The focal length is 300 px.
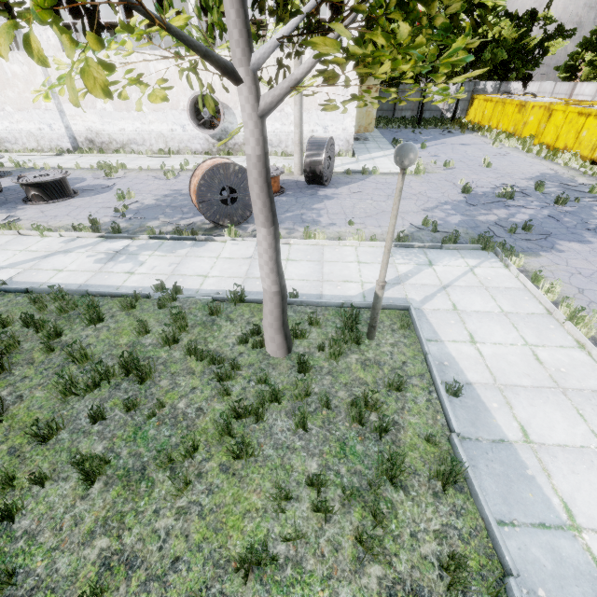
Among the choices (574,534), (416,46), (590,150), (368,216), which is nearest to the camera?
(416,46)

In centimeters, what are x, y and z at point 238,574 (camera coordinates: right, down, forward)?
(-63, 287, 311)

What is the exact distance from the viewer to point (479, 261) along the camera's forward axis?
27.4 feet

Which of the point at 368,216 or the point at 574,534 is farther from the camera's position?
the point at 368,216

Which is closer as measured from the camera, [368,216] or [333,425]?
[333,425]

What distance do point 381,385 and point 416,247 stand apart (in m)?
5.50

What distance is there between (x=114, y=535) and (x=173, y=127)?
849 inches

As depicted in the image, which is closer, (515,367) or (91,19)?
(91,19)

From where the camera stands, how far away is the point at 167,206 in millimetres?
12023

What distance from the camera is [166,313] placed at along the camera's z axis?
6.55 metres

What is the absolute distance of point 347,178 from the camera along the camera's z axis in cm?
1527

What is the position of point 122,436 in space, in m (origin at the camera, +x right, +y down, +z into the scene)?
(-2.54, 1.99, 4.32)

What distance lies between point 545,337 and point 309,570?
19.4 ft

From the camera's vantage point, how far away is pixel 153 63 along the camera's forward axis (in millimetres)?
17188

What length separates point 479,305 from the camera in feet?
22.2

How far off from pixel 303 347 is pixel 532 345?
4.40 metres

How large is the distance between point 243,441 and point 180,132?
20950mm

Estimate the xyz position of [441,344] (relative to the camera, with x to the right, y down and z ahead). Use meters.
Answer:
(2.77, 0.89, 5.77)

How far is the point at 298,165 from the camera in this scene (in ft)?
50.8

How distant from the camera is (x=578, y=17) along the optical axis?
241ft

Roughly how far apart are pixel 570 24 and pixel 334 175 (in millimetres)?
107164

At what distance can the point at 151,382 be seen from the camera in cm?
507

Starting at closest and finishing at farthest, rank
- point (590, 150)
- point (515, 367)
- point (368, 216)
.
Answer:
point (515, 367) → point (368, 216) → point (590, 150)
